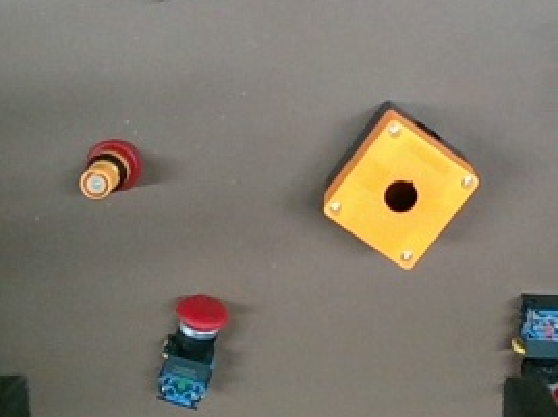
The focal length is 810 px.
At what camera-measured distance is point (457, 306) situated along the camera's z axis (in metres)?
0.609

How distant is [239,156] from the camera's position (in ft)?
1.908

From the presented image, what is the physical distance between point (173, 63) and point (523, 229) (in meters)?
0.280

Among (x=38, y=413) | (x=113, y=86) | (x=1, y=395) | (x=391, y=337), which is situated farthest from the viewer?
(x=38, y=413)

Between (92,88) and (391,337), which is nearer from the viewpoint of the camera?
(92,88)

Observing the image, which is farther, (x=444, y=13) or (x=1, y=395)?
(x=444, y=13)

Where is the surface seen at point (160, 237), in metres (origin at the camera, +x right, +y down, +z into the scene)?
(-0.086, 0.020, 0.607)

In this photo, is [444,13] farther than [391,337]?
No

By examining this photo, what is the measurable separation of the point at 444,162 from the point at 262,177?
0.141m

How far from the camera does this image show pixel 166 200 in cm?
59.7

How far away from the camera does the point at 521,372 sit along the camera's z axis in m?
0.616

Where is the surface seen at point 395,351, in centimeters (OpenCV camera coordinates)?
(9.0, 10.9, 62.5)

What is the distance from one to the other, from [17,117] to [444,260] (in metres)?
0.327

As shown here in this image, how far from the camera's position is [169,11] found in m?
0.550

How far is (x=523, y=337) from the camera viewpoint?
591 millimetres

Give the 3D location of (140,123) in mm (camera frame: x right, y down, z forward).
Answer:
(-98, -62, 579)

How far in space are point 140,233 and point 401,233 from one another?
0.200m

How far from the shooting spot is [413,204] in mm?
517

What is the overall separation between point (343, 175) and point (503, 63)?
0.139 metres

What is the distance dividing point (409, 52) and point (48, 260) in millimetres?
309

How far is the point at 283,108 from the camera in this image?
1.861ft

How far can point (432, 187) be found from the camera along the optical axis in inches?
20.20

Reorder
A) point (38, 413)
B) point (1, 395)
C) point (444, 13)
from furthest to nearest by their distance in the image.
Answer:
point (38, 413), point (444, 13), point (1, 395)
